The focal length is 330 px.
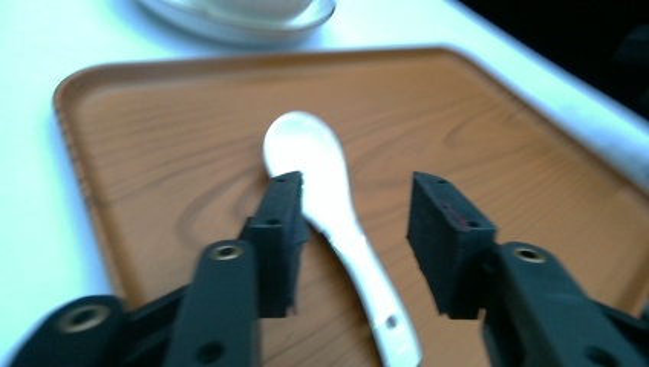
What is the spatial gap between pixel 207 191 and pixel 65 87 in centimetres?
9.4

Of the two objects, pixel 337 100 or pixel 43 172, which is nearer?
pixel 43 172

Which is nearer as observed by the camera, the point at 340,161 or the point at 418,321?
the point at 418,321

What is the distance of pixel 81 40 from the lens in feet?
0.72

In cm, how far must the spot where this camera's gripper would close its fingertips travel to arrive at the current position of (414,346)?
7.2

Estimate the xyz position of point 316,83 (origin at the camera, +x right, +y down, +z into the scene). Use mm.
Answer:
(-7, -80, 264)

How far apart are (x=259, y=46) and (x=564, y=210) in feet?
0.88

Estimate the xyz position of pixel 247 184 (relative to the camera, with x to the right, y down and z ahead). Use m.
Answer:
(-0.042, 0.000, 0.178)

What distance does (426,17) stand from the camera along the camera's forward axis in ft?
1.54

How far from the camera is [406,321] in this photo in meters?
0.14

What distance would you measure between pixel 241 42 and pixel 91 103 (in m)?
0.11

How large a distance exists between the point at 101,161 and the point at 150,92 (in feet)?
0.20

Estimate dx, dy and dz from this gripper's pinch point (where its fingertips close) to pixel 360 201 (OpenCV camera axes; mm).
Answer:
(11, 3, 81)

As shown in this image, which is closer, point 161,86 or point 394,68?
point 161,86

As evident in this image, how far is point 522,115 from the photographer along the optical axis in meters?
0.34

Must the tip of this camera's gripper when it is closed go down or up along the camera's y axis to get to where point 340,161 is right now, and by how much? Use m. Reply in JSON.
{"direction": "up", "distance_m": 0.021}

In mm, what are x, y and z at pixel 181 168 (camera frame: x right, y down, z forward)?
(-74, -8, 172)

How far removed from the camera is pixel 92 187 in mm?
147

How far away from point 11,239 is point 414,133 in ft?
0.78

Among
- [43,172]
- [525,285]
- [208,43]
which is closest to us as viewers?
[525,285]

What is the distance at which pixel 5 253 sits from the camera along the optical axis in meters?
0.12

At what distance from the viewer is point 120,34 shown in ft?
0.77

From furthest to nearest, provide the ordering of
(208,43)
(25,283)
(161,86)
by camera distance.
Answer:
1. (208,43)
2. (161,86)
3. (25,283)

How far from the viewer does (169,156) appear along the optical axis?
175 mm

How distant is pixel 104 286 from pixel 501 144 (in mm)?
297

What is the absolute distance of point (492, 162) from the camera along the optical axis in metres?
0.26

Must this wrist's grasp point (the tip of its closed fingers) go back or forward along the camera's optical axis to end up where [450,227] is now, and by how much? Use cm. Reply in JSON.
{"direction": "back", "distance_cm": 3.8}
